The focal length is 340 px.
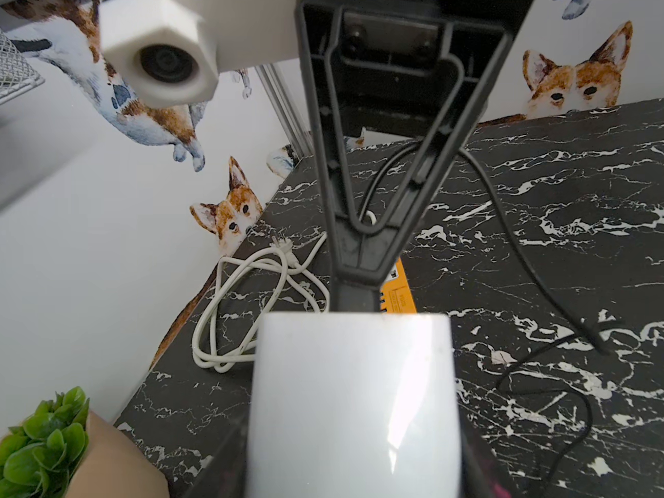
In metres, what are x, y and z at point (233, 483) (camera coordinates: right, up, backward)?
(-0.020, -0.046, -0.076)

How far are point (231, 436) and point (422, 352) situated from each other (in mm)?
49

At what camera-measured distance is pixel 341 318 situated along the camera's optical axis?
3.14 inches

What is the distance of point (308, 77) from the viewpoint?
0.310ft

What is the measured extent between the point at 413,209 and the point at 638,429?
0.956 ft

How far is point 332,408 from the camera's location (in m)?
0.074

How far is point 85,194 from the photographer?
0.476 m

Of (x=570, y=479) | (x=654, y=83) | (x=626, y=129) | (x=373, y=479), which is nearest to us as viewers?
(x=373, y=479)

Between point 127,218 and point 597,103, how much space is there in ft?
2.509

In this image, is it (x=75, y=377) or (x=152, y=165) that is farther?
(x=152, y=165)

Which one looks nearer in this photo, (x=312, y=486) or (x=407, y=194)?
(x=312, y=486)

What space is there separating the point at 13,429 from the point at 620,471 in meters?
0.452

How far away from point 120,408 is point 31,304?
173 millimetres

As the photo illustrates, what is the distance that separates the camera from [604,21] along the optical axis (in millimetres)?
470

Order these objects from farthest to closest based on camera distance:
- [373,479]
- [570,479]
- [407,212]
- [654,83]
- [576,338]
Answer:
[654,83] → [576,338] → [570,479] → [407,212] → [373,479]

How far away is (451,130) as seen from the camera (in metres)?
0.090

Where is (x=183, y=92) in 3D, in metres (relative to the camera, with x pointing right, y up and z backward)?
(-0.055, 0.055, -0.131)

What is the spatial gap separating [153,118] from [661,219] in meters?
0.688

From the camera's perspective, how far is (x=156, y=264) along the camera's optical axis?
0.553 meters

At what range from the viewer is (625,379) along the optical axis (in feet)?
0.879

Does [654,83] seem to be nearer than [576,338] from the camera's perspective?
No

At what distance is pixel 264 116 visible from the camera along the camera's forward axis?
75.8 centimetres

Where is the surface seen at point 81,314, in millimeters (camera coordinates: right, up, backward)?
(-317, -78, -467)
